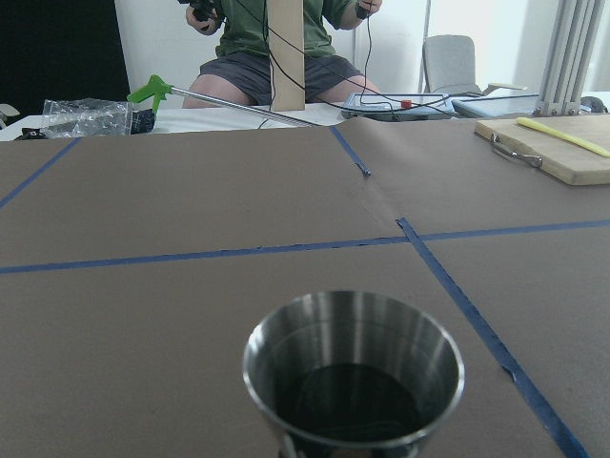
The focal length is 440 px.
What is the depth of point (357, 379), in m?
0.17
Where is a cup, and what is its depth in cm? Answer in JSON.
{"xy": [355, 374], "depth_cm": 17.0}
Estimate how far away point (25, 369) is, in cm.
25.8
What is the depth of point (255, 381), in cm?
15.0
